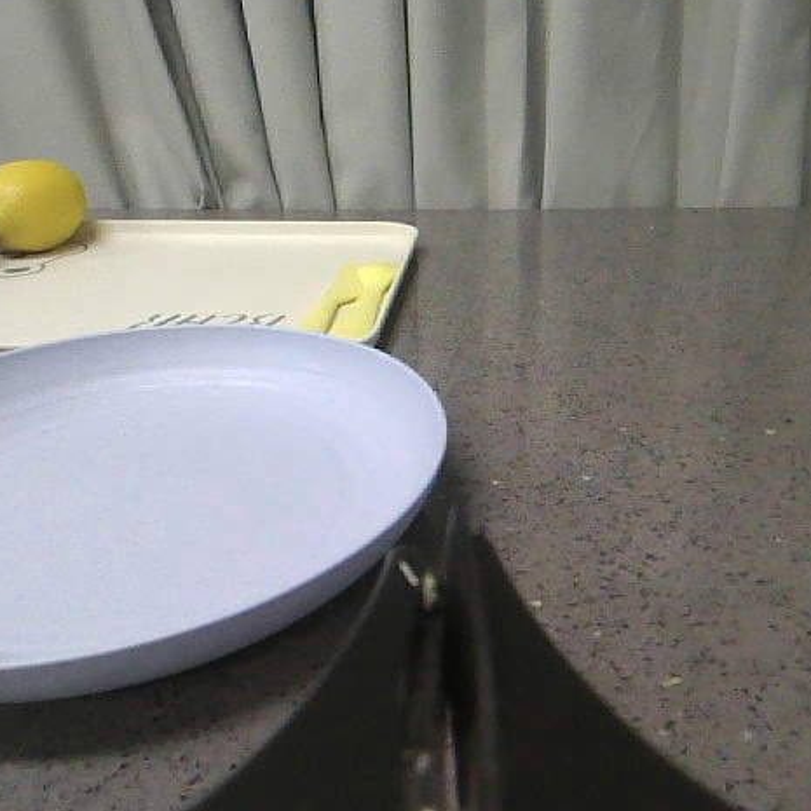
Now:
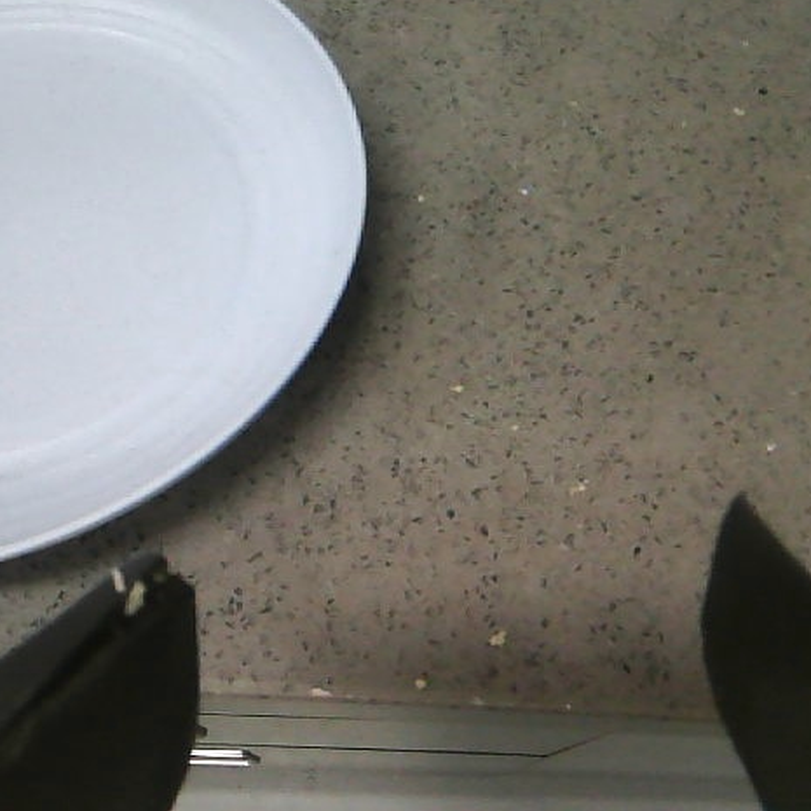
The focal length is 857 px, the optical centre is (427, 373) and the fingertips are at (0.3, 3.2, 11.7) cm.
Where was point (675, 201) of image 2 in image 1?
[726, 483]
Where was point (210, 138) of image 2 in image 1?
[317, 449]
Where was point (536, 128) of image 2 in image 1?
[592, 443]
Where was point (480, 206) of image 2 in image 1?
[548, 487]
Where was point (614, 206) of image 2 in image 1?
[671, 486]
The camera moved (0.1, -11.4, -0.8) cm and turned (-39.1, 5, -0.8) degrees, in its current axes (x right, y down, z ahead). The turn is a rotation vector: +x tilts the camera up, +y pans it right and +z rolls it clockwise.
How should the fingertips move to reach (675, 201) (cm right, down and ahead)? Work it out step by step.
In image 1: (726, 483)
Lens distortion: small
Without the rotation = (726, 483) rotated by (39.1, -5, 0.8) degrees = (685, -147)
Parallax in y = -147 - 201 = -348 px
Pixels from centre = -147 - 373 = -520 px
Depth = (focal length * move down - pixels from centre * move ahead) / parallax = (857 * (-11.4) - (-520) * (-0.8)) / (-348) = (-9769.8 - 416) / (-348) = -10185.8 / (-348) = 29.3 cm
Right of the camera = (x - centre x) * depth / focal length = (675 - 427) * 29.3 / 857 = 8.5 cm
Down from the camera = (y - centre y) * depth / focal length = (201 - 373) * 29.3 / 857 = -5.9 cm
Offset = (right, down, depth) - fingertips = (8.5, -5.9, 29.3) - (0.3, 3.2, 11.7) = (8.2, -9.1, 17.6) cm
Between the fingers? no
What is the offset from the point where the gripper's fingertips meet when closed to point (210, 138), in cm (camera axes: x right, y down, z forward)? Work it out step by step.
In image 1: (317, 449)
Lens distortion: small
Without the rotation = (317, 449) rotated by (39.1, -5, 0.8) degrees = (209, -214)
Parallax in y = -214 - 138 = -352 px
Pixels from centre = -214 - 373 = -587 px
Depth = (focal length * move down - pixels from centre * move ahead) / parallax = (857 * (-11.4) - (-587) * (-0.8)) / (-352) = (-9769.8 - 469.6) / (-352) = -10239.4 / (-352) = 29.1 cm
Right of the camera = (x - centre x) * depth / focal length = (210 - 427) * 29.1 / 857 = -7.4 cm
Down from the camera = (y - centre y) * depth / focal length = (138 - 373) * 29.1 / 857 = -8.0 cm
Offset = (right, down, depth) - fingertips = (-7.4, -8.0, 29.1) - (0.3, 3.2, 11.7) = (-7.7, -11.2, 17.4) cm
Between the fingers? no
